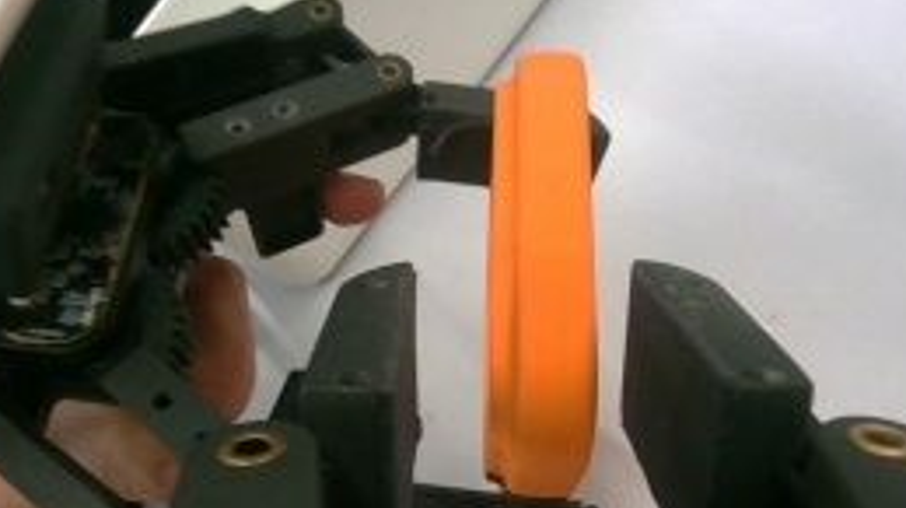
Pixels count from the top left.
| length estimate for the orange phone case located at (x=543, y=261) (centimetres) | 7.4 |
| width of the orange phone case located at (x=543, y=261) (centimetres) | 1.6 |
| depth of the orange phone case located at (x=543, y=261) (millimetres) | 114 |
